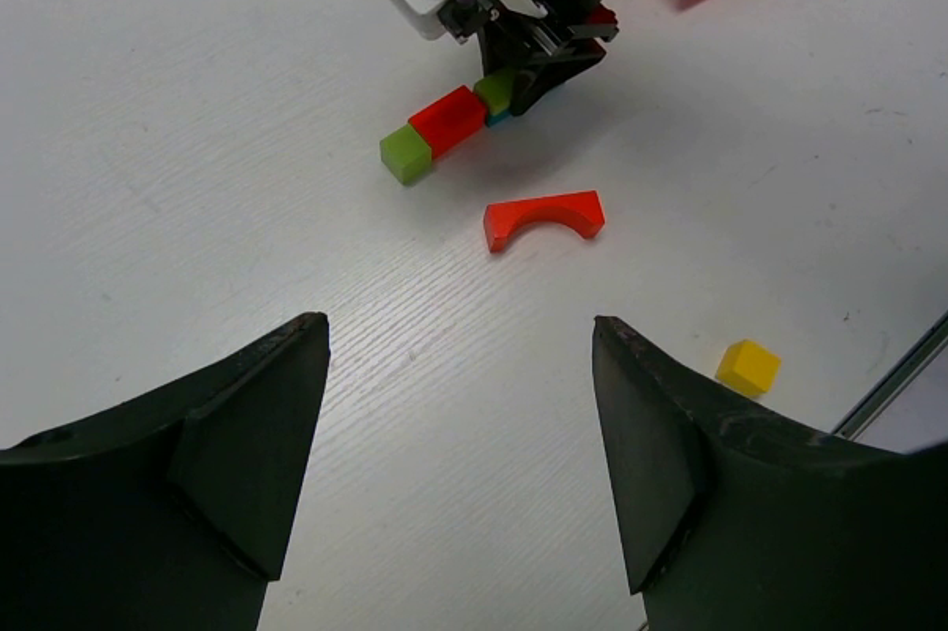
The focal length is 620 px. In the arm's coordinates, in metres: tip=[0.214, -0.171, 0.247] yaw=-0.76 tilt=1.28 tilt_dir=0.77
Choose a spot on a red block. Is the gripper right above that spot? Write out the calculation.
Red block: at (454, 118)
Going straight down, the gripper lands at: (416, 439)
Offset right in the image ≈ 0.015 m
Offset up in the image ≈ 0.208 m
Image right, in the arm's axes = (cos(yaw), sin(yaw)) = (cos(-0.76), sin(-0.76)) = (0.725, -0.689)
Image up, in the arm's axes = (-sin(yaw), cos(yaw)) = (0.689, 0.725)
Move = offset right · image right + offset up · image up = 0.015 · (0.725, -0.689) + 0.208 · (0.689, 0.725) = (0.154, 0.140) m
Goal = tip + move = (0.214, -0.171) + (0.154, 0.140) = (0.368, -0.031) m
Distance to move = √(0.154² + 0.140²) = 0.208 m
Lined up (within 0.02 m)? 0.208 ≥ 0.02, so no
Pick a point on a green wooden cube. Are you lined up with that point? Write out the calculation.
Green wooden cube: at (405, 151)
Going straight down, the gripper lands at: (416, 439)
Offset right in the image ≈ -0.016 m
Offset up in the image ≈ 0.179 m
Image right, in the arm's axes = (cos(yaw), sin(yaw)) = (cos(-0.76), sin(-0.76)) = (0.725, -0.689)
Image up, in the arm's axes = (-sin(yaw), cos(yaw)) = (0.689, 0.725)
Move = offset right · image right + offset up · image up = -0.016 · (0.725, -0.689) + 0.179 · (0.689, 0.725) = (0.112, 0.141) m
Goal = tip + move = (0.214, -0.171) + (0.112, 0.141) = (0.326, -0.030) m
Distance to move = √(0.112² + 0.141²) = 0.180 m
Lined up (within 0.02 m)? 0.180 ≥ 0.02, so no
